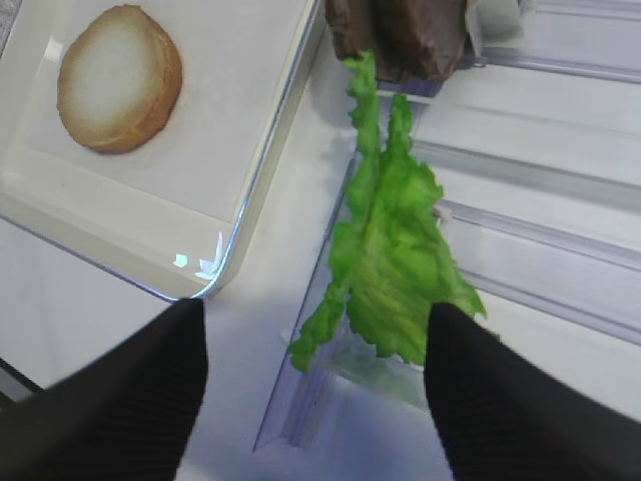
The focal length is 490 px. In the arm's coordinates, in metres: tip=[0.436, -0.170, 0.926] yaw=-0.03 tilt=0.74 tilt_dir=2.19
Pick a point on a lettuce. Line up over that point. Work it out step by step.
Lettuce: pixel (393, 266)
Where the gripper would land: (412, 324)
Error right in the picture ≈ 0.002 m
Error up in the picture ≈ 0.019 m
Picture right, in the arm's axes = (cos(yaw), sin(yaw)) = (cos(-0.03), sin(-0.03)) = (1.000, -0.030)
Picture up, in the arm's axes = (-sin(yaw), cos(yaw)) = (0.030, 1.000)
Move = error right × picture right + error up × picture up = 0.002 × (1.000, -0.030) + 0.019 × (0.030, 1.000) = (0.003, 0.019) m
New position = tip + move = (0.436, -0.170) + (0.003, 0.019) = (0.439, -0.151) m
Distance to move = √(0.003² + 0.019²) = 0.019 m
Lined up before the move (within 0.02 m)? 0.019 < 0.02, so yes
